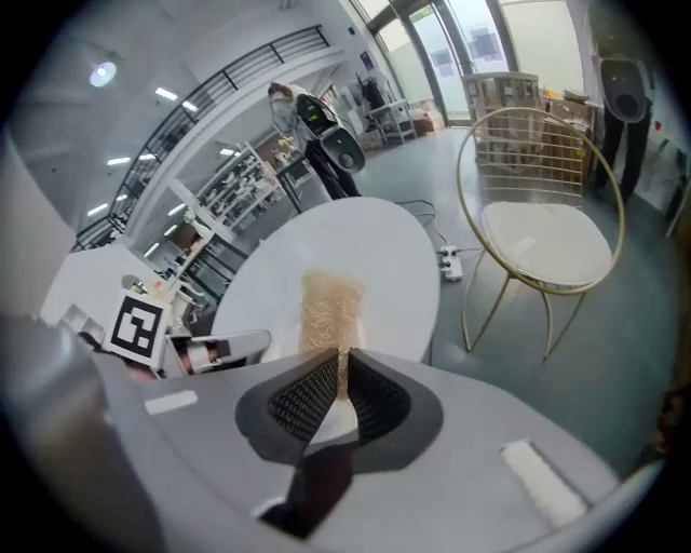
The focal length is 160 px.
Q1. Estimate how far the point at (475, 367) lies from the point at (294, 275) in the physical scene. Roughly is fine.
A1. 78cm

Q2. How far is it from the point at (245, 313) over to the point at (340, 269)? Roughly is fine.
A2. 24cm

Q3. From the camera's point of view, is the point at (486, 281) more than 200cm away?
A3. No

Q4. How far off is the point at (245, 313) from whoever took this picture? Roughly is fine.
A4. 32cm

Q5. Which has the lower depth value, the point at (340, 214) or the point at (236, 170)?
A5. The point at (340, 214)

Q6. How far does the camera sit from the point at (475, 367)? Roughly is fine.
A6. 51cm

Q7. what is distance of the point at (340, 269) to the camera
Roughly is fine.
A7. 27cm

